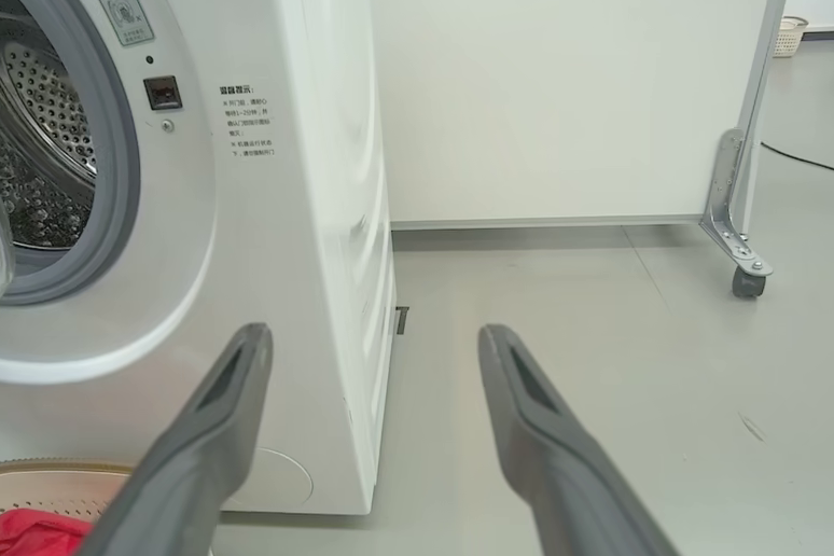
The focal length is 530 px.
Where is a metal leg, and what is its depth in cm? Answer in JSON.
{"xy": [749, 277], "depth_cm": 79.1}
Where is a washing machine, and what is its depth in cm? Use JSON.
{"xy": [117, 47], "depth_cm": 32.5}
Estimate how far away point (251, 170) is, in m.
0.342
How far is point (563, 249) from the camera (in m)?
1.022
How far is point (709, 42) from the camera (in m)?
0.742
